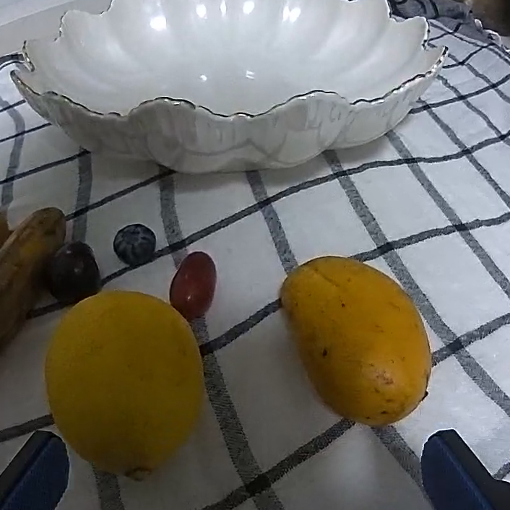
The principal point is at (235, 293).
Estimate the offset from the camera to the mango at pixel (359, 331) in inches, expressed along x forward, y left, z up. 5.9, -1.6, -0.4
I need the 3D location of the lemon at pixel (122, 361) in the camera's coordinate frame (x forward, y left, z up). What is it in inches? 5.0, 1.4, -0.6
